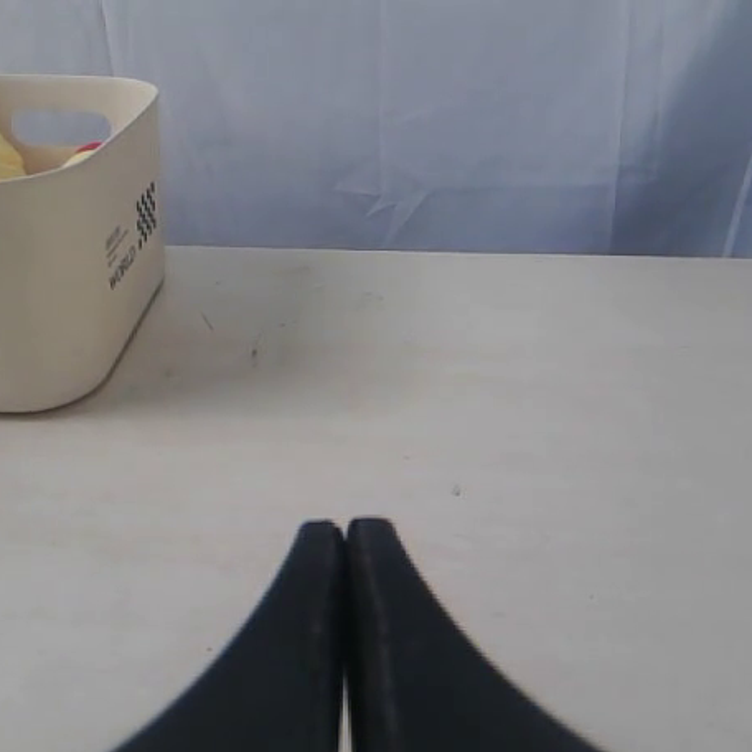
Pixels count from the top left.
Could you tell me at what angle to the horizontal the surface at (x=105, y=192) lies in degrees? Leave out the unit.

84

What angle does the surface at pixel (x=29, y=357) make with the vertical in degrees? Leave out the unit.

7

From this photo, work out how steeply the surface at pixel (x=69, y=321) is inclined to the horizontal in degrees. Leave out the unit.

84

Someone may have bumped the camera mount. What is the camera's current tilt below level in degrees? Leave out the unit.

32

